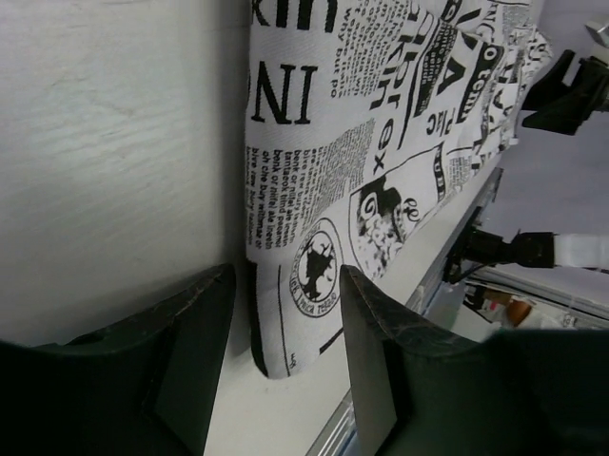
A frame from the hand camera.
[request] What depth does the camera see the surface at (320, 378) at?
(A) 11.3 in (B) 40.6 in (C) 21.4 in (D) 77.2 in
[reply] A
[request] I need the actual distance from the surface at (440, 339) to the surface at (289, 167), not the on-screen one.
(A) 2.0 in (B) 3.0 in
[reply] B
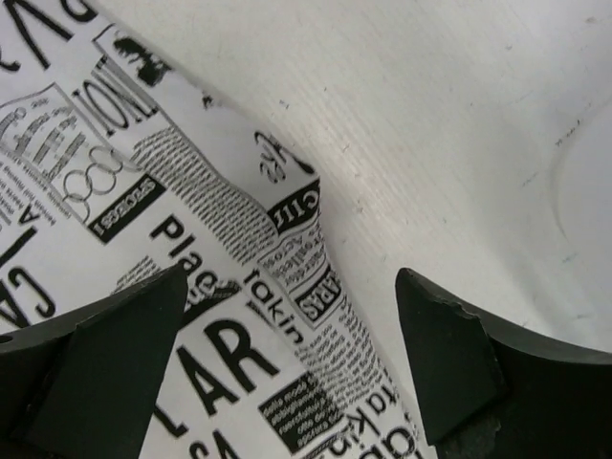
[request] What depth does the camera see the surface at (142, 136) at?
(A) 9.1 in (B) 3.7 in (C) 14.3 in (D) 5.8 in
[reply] A
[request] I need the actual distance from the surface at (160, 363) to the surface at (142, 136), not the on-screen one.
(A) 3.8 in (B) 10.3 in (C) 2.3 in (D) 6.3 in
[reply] D
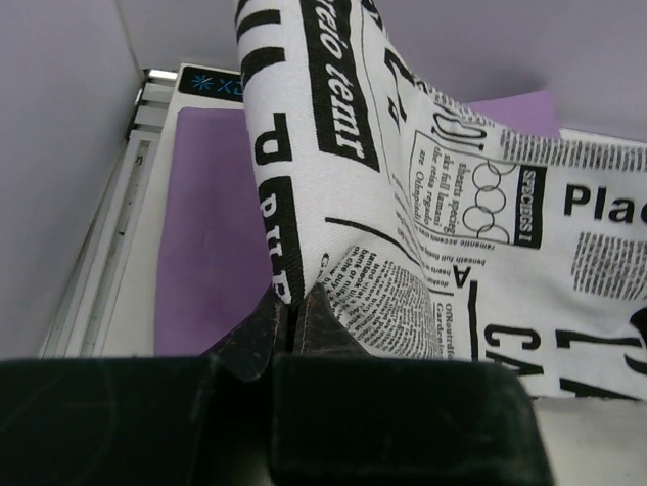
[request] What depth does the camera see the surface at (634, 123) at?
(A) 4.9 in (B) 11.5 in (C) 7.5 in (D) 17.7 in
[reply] D
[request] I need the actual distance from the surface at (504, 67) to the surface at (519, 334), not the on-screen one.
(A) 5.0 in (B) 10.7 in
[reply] B
